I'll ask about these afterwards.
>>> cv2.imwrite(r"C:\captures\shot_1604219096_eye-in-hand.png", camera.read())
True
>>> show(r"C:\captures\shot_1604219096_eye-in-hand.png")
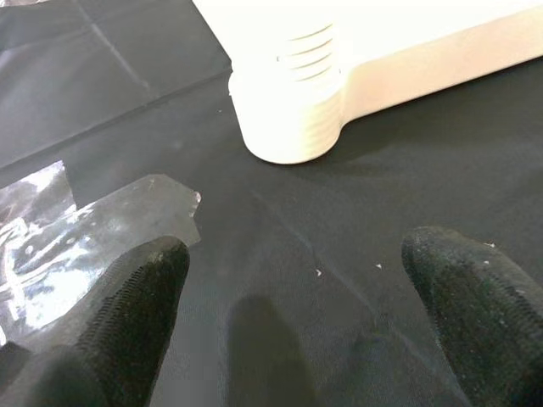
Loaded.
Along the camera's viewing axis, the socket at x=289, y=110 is 0.153m out.
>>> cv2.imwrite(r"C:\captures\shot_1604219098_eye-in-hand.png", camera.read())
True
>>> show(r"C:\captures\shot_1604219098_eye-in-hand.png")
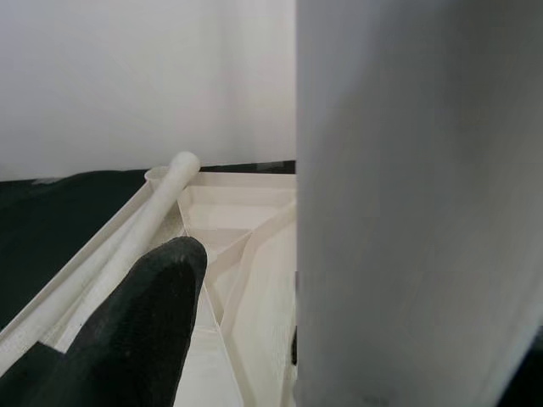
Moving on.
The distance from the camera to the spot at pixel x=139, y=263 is 0.085m.
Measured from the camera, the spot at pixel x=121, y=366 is 0.062m away.
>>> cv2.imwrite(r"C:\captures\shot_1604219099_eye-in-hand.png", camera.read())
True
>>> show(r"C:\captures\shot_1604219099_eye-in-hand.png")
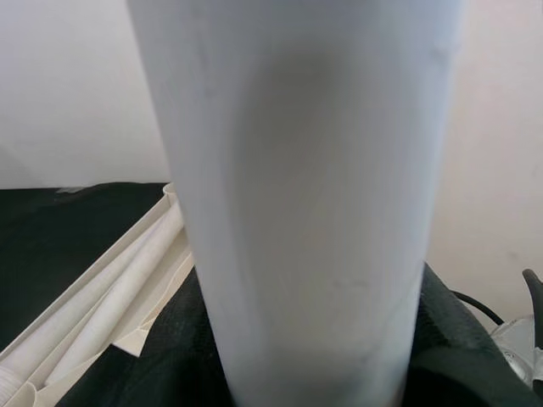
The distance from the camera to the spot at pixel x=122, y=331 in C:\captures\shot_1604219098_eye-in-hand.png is 0.065m.
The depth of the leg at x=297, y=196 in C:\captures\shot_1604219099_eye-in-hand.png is 0.049m.
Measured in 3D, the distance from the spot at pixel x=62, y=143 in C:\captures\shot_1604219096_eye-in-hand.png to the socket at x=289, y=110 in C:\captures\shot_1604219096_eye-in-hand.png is 0.166m.
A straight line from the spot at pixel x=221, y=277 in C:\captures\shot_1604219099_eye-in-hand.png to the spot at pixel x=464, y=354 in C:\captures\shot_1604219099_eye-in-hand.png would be 0.044m long.
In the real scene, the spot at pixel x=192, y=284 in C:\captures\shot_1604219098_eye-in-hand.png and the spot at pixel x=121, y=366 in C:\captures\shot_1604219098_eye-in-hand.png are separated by 0.027m, point to point.
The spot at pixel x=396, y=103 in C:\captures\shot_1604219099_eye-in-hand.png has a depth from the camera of 0.047m.
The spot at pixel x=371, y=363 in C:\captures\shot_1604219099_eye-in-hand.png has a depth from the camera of 0.062m.
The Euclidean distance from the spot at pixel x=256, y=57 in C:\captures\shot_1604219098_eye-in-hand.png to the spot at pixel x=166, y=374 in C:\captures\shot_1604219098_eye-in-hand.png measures 0.555m.
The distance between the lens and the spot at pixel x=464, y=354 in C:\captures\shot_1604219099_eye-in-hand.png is 0.060m.
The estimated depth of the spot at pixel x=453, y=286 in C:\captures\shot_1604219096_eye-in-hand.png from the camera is 0.078m.
